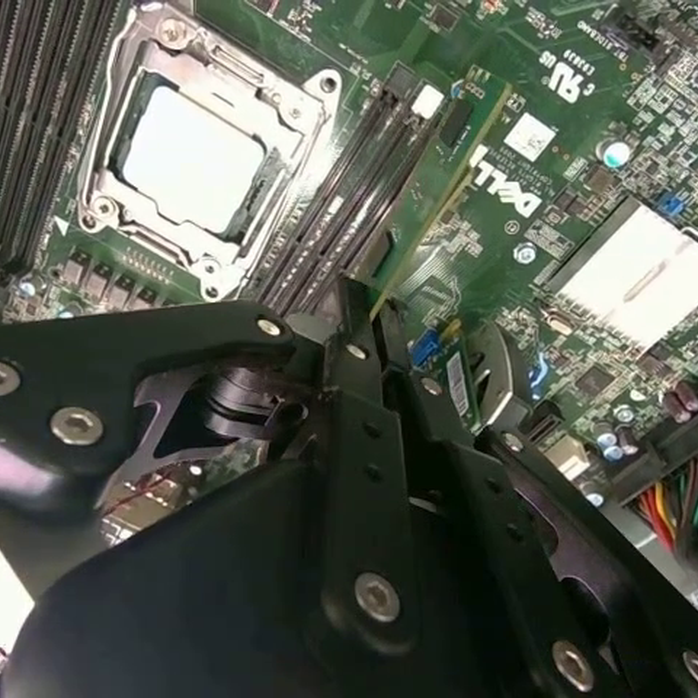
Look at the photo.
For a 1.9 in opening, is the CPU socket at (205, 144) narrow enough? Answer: no
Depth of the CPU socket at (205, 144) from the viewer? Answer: ~7.9 in
